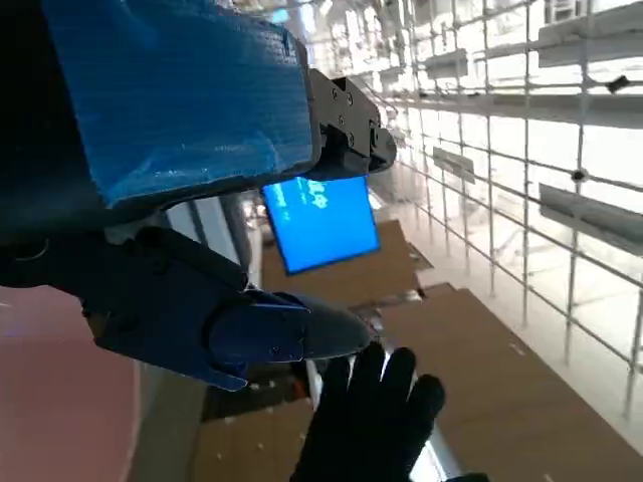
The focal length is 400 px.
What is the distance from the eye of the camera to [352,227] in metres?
1.334
